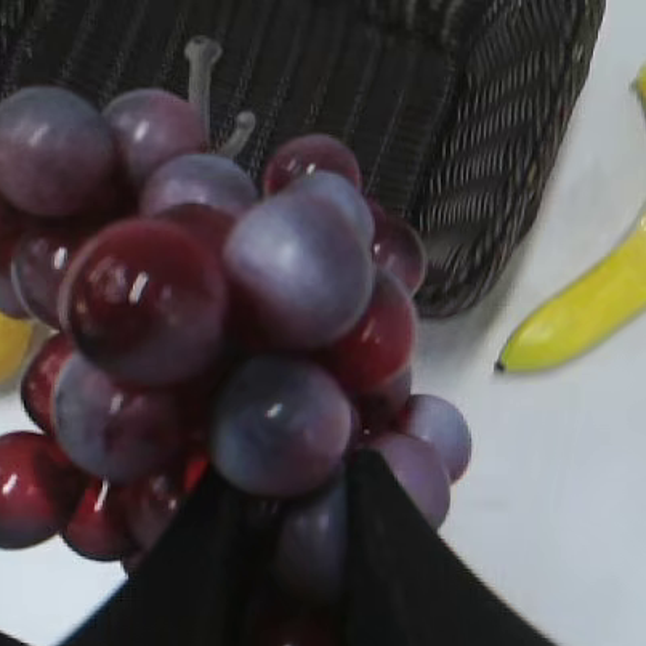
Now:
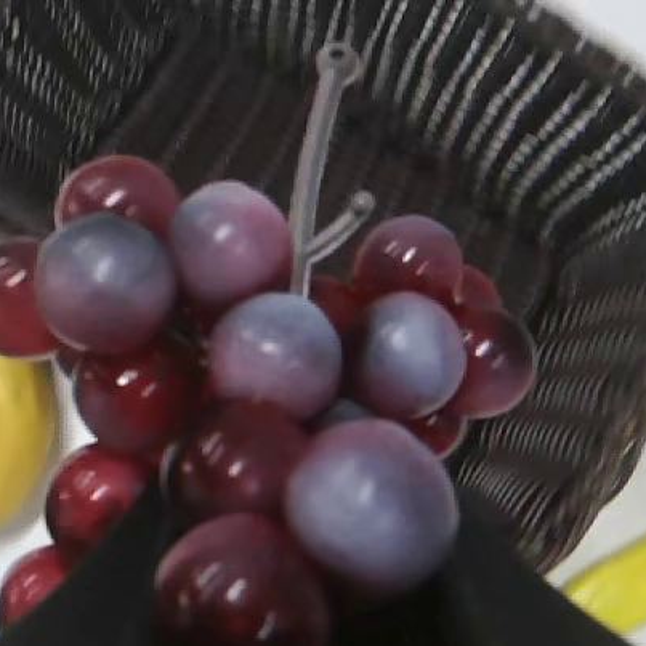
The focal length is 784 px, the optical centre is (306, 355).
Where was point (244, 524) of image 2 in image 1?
moved
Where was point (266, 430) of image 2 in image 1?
moved
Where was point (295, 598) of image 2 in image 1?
moved
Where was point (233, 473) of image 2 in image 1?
moved
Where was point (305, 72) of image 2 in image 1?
out of view
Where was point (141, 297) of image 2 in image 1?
moved
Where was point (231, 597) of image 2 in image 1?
moved
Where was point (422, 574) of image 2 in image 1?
on the gripper
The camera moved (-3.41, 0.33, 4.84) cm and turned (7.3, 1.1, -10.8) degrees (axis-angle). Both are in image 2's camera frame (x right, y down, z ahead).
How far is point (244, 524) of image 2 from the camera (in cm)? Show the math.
Match in image 1: it moved, so can't triangulate
Depth ~ 8.3 cm
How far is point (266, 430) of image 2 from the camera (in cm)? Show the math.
Match in image 1: it moved, so can't triangulate
Depth ~ 9.4 cm
